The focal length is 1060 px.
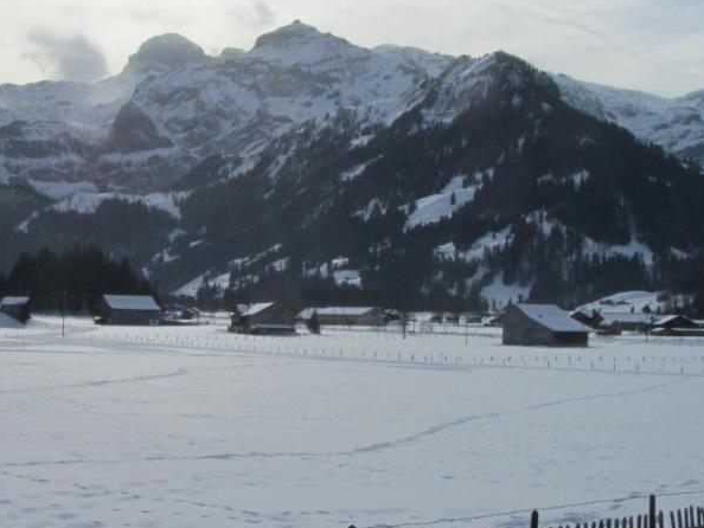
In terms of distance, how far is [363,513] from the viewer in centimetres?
1756

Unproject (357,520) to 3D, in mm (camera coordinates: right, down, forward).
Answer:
(72, 4101, 16880)

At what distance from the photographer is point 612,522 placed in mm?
11522

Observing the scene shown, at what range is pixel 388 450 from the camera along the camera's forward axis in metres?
26.5

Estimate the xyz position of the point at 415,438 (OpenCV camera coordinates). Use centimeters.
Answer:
(173, 485, 2937)

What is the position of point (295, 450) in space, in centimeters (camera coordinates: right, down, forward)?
(-138, 454, 2553)

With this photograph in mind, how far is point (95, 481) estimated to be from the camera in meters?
19.7

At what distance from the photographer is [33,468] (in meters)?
21.0

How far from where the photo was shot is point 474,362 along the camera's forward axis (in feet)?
257

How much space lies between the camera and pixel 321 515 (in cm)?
1710

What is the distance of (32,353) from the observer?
2770 inches

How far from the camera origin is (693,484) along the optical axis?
2257cm

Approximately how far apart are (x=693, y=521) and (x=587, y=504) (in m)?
4.96
